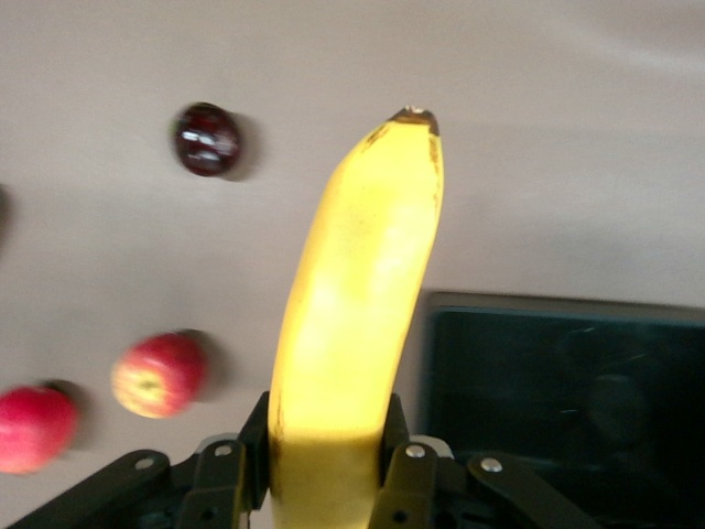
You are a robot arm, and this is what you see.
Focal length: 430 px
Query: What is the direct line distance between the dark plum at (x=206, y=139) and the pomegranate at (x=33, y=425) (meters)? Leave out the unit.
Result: 0.306
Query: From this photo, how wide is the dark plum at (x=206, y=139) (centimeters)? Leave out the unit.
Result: 5.5
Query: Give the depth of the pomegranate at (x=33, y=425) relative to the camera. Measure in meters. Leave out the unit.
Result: 0.387
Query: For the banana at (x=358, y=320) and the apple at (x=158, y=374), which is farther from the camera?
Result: apple
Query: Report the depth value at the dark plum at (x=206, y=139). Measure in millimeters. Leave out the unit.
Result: 349
